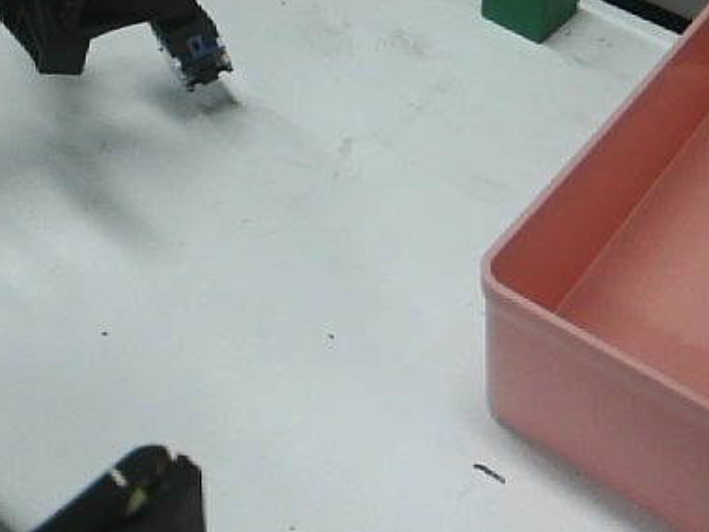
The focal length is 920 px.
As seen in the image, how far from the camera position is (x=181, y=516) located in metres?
0.11

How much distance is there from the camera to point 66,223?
0.51 metres

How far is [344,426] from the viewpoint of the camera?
1.397ft

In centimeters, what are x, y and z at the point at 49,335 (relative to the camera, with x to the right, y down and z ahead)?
(-14.6, 3.3, 46.2)

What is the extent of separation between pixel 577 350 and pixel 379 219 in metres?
0.19

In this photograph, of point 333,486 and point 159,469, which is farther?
point 333,486

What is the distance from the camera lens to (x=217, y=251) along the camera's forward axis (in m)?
0.49

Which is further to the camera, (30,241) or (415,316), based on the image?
(30,241)

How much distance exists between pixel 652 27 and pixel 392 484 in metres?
0.37

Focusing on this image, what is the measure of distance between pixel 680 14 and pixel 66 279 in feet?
1.34

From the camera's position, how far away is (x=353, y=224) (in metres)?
0.50

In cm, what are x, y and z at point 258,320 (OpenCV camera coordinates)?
(-4.8, 2.7, 46.5)

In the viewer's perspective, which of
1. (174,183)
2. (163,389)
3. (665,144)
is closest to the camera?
(163,389)

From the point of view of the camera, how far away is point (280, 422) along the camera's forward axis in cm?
42.8

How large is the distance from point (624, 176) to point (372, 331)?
14.8 centimetres

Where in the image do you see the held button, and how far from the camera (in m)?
[191, 43], 0.506 m

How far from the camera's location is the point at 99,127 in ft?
1.81

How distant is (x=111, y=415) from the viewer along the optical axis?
0.43 m
